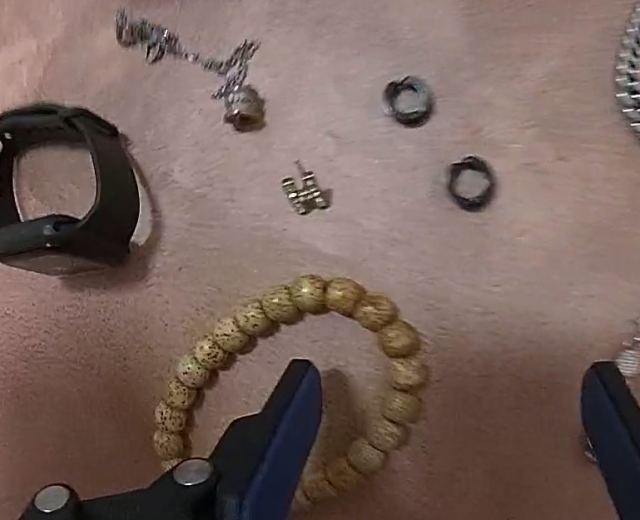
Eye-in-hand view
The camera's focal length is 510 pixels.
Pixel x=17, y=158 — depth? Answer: About 17 cm
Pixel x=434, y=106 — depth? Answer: About 13 cm
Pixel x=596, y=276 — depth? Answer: About 12 cm
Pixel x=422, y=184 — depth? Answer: About 13 cm
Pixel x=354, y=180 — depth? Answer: About 14 cm
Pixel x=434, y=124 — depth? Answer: About 13 cm
